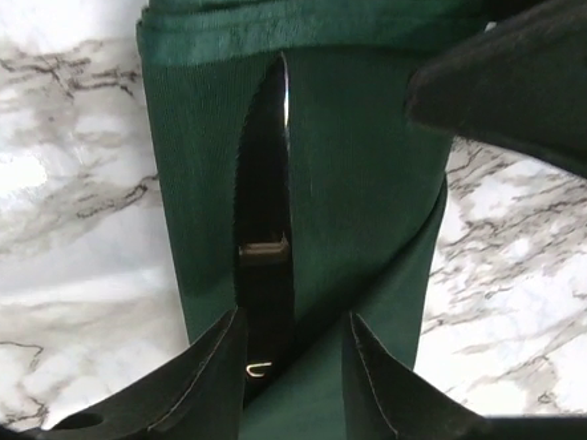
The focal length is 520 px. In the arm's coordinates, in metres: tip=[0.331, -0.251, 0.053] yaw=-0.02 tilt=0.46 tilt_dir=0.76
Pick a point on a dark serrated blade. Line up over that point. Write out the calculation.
Dark serrated blade: pixel (263, 214)
Going straight down, the gripper lands at: (271, 281)
Error right in the picture ~ -0.001 m
Error up in the picture ~ 0.024 m
Picture right, in the arm's axes = (cos(yaw), sin(yaw)) = (cos(-0.02), sin(-0.02)) = (1.000, -0.020)
Picture up, in the arm's axes = (-sin(yaw), cos(yaw)) = (0.020, 1.000)
Move = error right * picture right + error up * picture up = -0.001 * (1.000, -0.020) + 0.024 * (0.020, 1.000) = (-0.001, 0.024) m
Target = tip + move = (0.331, -0.251) + (-0.001, 0.024) = (0.330, -0.227) m
Length of the move = sqrt((-0.001)**2 + 0.024**2) = 0.024 m
Lined up to begin with (within 0.02 m)? 0.024 >= 0.02, so no
